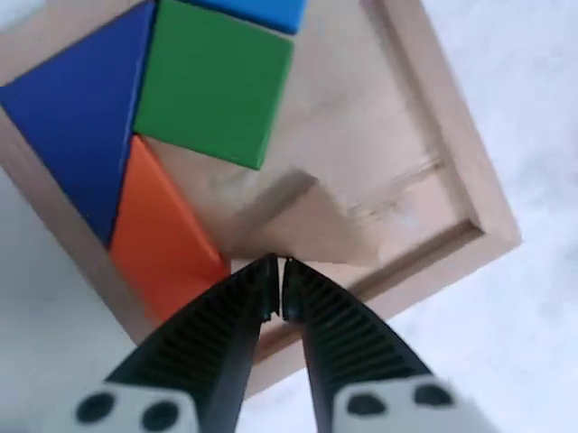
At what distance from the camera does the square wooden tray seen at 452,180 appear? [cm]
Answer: 12.8
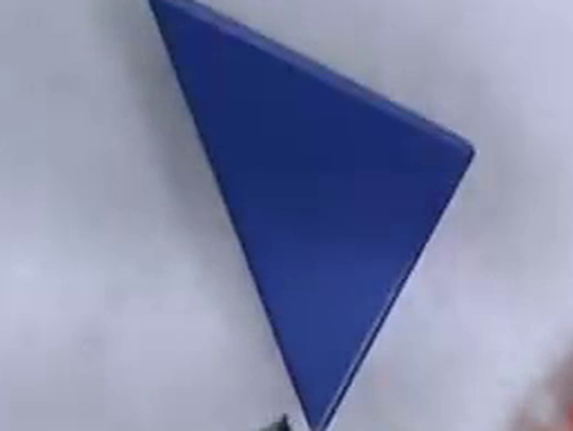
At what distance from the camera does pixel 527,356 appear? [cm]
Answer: 14.8
